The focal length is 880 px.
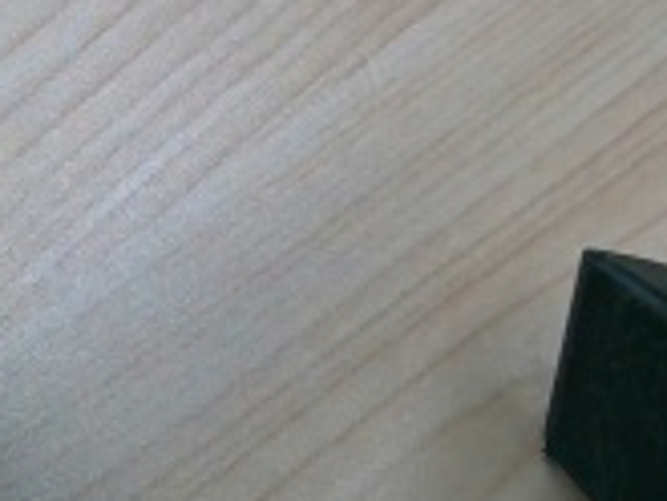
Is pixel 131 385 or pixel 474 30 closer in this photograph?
pixel 131 385

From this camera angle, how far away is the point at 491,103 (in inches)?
5.11

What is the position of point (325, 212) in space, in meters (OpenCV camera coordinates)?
(-0.002, -0.005, 0.116)

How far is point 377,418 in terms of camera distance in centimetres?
10.3

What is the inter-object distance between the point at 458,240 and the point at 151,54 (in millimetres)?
49

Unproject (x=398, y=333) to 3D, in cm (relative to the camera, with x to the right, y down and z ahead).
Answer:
(0.7, 1.0, 10.9)

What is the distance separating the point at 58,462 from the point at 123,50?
0.196 feet

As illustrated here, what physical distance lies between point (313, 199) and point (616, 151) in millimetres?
42

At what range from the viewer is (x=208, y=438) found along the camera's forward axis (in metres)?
0.098

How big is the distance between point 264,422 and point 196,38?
2.26 inches

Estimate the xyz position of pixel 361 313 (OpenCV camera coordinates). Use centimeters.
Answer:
(0.3, 0.8, 11.0)

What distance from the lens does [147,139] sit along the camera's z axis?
4.58 inches

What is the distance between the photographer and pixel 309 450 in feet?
0.327

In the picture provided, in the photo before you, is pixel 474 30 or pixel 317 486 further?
pixel 474 30

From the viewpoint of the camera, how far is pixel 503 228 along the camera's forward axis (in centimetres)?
12.0

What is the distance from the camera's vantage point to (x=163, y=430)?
9.8 cm

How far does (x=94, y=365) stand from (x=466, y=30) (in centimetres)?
7.3

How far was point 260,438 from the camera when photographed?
99mm

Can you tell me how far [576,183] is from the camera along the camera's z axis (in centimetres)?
12.5

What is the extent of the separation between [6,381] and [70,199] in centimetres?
2.6
